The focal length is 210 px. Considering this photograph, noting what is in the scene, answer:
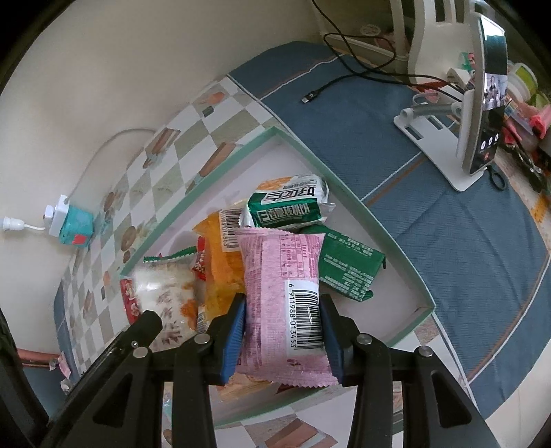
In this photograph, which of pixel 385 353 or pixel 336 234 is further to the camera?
pixel 336 234

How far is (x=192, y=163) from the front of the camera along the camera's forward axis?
0.902 ft

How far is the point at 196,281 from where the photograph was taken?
19.3 centimetres

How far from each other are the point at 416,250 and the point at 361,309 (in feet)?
0.233

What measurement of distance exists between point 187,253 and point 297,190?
0.141 metres

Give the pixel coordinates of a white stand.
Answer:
(466, 127)

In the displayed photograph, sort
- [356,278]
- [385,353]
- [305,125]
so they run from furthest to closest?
[305,125] > [356,278] > [385,353]

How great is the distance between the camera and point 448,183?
0.156 metres

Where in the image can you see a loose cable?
(310,98)

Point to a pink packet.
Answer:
[282, 269]

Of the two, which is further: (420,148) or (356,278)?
(420,148)

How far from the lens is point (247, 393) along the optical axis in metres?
0.142

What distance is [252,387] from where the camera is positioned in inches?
5.54

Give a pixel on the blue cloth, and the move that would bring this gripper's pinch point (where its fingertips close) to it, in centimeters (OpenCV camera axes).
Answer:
(448, 241), offset (15.3, -3.7, 1.8)

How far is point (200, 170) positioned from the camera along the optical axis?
264mm

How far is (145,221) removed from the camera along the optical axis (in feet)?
0.936

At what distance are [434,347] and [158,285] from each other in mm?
260

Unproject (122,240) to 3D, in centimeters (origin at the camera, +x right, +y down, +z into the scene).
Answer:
(-27.9, -0.5, 30.2)

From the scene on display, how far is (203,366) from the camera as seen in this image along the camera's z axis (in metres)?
0.062

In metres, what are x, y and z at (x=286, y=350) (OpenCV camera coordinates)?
(0.004, 0.056, 0.101)

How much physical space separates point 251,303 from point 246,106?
288 millimetres
